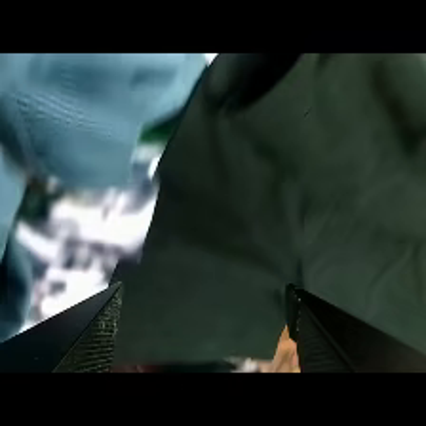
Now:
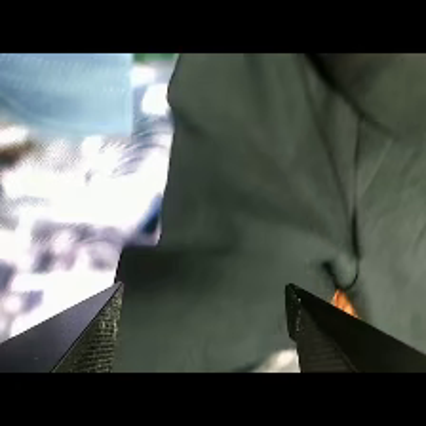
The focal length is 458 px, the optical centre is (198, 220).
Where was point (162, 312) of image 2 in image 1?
[137, 315]
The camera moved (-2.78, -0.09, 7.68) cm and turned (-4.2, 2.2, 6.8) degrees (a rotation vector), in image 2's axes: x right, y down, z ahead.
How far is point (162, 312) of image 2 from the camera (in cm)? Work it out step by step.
Match in image 1: (137, 315)
Lens distortion: small
Without the rotation = (137, 315) rotated by (4.2, -2.2, -6.8) degrees = (130, 288)
Parallax in x = 130 − 162 = -32 px
Pixels from centre = 130 − 198 = -68 px
Depth = (focal length × move right − pixels from centre × move ahead) ÷ parallax = (458 × (-2.78) − (-68) × 7.68) ÷ (-32) = (-1273.24 − (-522.24)) ÷ (-32) = -751 ÷ (-32) = 23.5 cm
